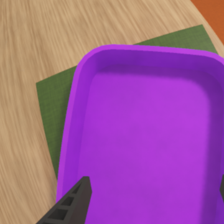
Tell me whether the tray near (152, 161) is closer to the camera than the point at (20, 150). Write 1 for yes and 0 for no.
1
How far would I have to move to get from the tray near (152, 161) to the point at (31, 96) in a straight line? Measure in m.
My estimate is 0.191 meters.
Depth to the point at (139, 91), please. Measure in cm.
The depth is 26.7 centimeters.
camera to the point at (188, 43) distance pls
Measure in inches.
The point at (188, 43) sits about 10.7 inches away.
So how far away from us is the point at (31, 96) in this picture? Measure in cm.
That's 30.5 centimeters.
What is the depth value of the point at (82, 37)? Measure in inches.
The depth is 12.2 inches.
